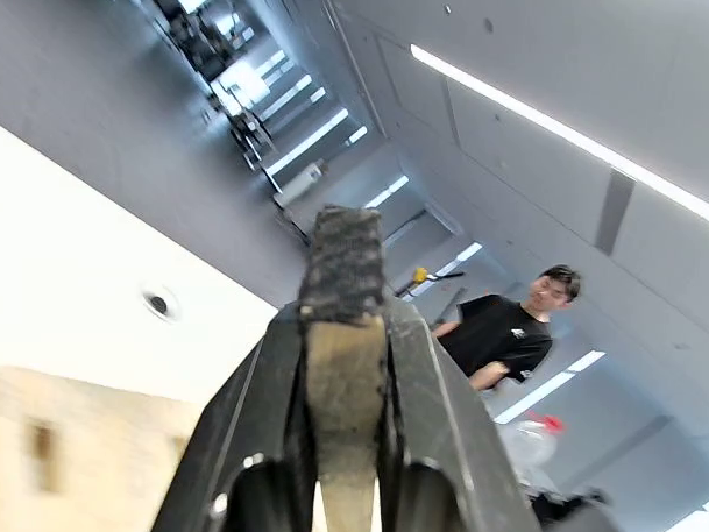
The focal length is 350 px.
[request] i need the depth for point (351, 333)
[A] 2.3 in
[B] 3.6 in
[reply] A
[request] Point (517, 506) and point (317, 462): distance?
[A] 2.6 in
[B] 8.3 in
[C] 1.5 in
[D] 4.7 in
[reply] C
[request] Depth estimate for point (517, 506), please.
[A] 1.9 in
[B] 2.8 in
[C] 1.3 in
[reply] A
